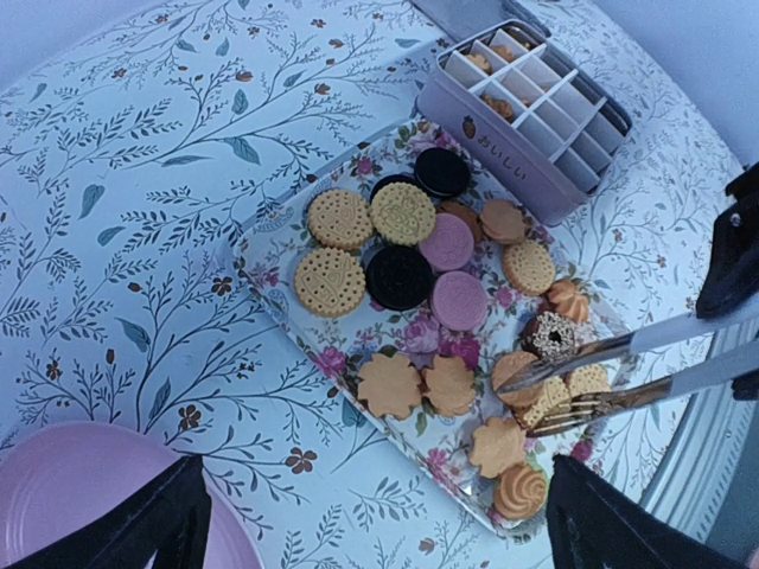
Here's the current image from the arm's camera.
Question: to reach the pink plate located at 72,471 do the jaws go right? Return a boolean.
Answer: False

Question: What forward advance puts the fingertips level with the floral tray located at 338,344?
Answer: 15.6 cm.

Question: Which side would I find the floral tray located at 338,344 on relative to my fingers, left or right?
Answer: Left.

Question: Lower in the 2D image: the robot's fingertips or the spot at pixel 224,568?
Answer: The spot at pixel 224,568.

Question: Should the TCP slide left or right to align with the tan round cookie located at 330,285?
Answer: Left.

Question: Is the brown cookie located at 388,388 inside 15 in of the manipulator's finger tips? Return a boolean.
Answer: True

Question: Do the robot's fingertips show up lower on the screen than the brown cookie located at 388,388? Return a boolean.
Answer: True.

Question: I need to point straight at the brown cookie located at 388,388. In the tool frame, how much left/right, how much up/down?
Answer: 0.7 cm right, 7.9 cm down.

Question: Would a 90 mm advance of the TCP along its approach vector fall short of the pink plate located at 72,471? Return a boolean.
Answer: False

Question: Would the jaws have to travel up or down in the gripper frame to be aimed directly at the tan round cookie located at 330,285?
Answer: Down.

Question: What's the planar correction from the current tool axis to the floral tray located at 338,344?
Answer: 2.6 cm left, 6.4 cm down.

